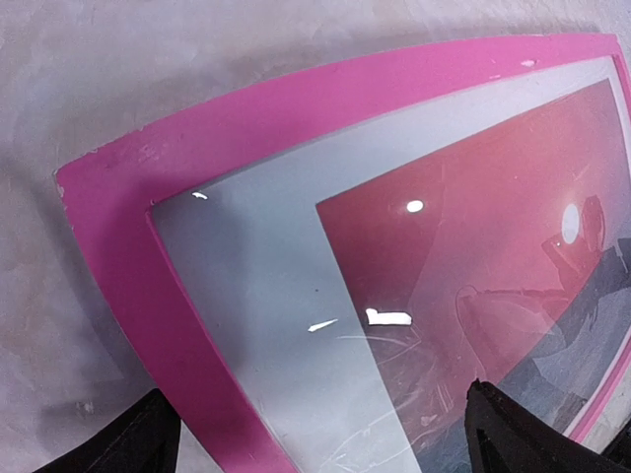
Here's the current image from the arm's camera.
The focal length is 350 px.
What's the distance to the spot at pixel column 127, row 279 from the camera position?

About 74 mm.

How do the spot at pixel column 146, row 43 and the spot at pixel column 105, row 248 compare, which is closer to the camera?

The spot at pixel column 105, row 248, I think.

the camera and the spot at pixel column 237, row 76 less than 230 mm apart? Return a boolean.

true

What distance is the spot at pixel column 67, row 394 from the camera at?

It's 88 mm away.

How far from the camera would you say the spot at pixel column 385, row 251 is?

I'd say 120 mm.

